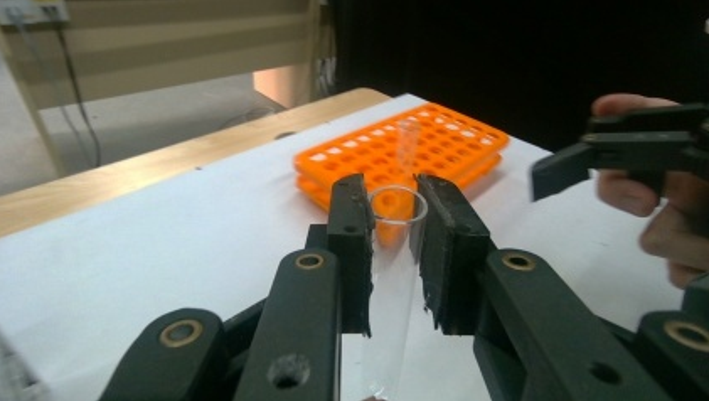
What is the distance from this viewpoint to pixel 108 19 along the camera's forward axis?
1227 mm

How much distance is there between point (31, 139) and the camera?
1.695 meters

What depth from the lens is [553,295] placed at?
2.48 inches

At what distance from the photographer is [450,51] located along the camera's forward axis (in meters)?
1.240

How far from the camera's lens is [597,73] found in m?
0.921

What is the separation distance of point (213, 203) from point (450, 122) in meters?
0.297

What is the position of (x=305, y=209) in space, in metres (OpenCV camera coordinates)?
(-0.050, 0.009, 0.374)

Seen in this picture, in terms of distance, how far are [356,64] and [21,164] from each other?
1475mm

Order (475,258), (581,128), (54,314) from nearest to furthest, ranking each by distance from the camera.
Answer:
(475,258)
(54,314)
(581,128)

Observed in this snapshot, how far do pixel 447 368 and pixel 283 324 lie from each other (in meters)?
0.229

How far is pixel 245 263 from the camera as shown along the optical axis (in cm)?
31.0

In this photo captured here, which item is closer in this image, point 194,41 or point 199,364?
point 199,364

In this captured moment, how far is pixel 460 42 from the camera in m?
1.199

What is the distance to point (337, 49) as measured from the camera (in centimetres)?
149.3

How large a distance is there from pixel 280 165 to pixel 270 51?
147.3 centimetres

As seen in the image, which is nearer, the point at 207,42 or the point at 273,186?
the point at 273,186

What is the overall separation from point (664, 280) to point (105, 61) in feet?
5.265

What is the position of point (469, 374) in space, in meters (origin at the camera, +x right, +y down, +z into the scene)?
(0.078, 0.119, 0.249)

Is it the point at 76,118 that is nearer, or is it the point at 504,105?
the point at 504,105

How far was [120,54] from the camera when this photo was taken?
1.303m

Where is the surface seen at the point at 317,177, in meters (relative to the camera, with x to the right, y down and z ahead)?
(-0.035, -0.021, 0.343)

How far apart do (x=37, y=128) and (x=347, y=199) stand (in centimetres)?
161.8

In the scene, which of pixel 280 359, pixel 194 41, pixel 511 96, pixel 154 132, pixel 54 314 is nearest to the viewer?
pixel 280 359
